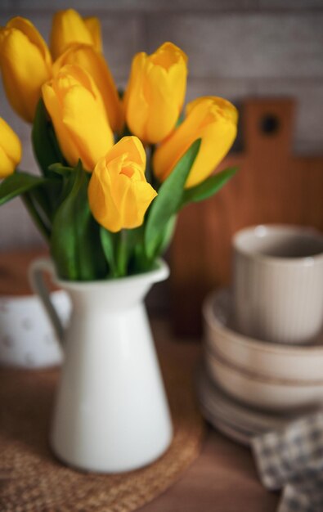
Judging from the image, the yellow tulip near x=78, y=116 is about 7.5 centimetres long.
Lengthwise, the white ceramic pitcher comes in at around 15.8 centimetres.
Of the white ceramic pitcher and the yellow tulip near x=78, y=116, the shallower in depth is the yellow tulip.
